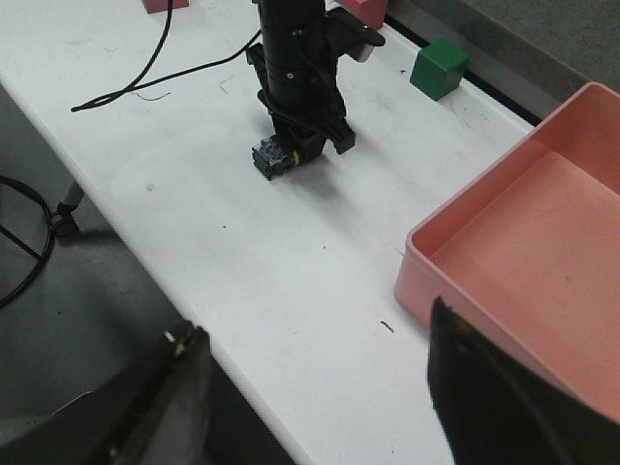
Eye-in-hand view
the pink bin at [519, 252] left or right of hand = right
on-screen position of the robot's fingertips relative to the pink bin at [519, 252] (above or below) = below
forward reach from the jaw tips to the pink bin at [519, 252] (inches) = 14.1
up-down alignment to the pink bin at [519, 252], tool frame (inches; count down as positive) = 5.3
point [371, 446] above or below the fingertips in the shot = below
